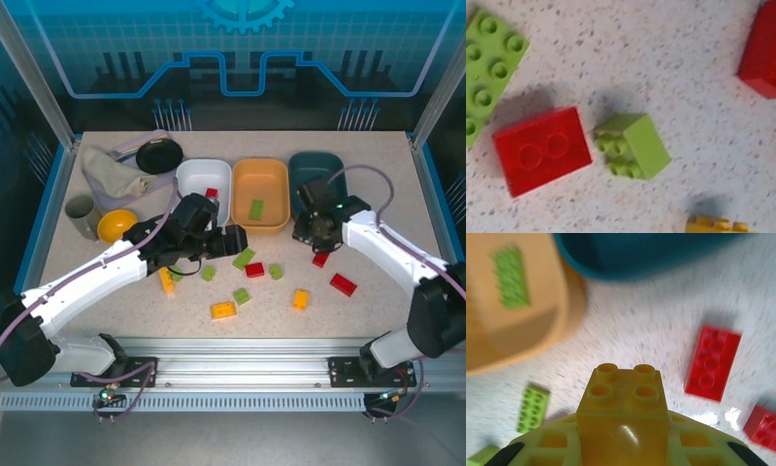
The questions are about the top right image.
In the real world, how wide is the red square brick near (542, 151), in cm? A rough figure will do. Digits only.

3

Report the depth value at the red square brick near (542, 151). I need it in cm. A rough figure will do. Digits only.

26

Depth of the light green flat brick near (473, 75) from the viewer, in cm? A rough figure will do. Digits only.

25

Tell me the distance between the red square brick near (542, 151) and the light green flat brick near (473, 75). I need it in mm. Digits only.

51

